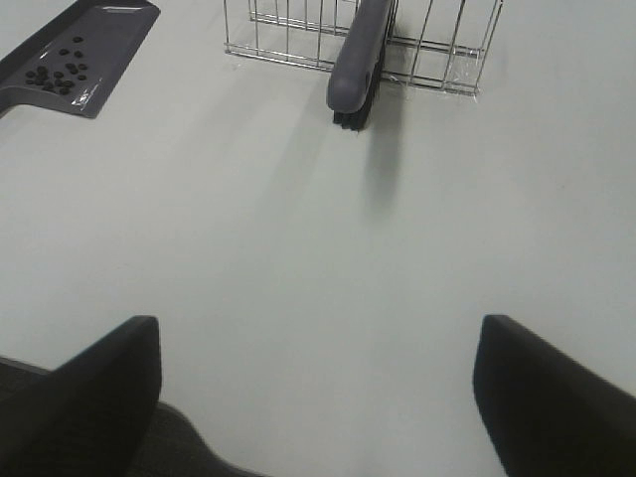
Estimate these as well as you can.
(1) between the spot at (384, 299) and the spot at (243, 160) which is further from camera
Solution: spot at (243, 160)
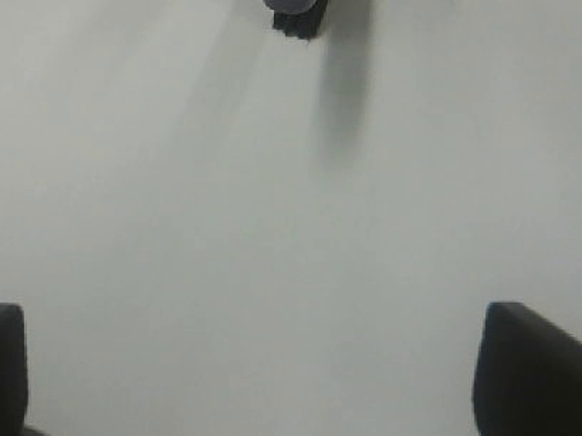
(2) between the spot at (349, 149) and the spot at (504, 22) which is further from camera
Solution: spot at (504, 22)
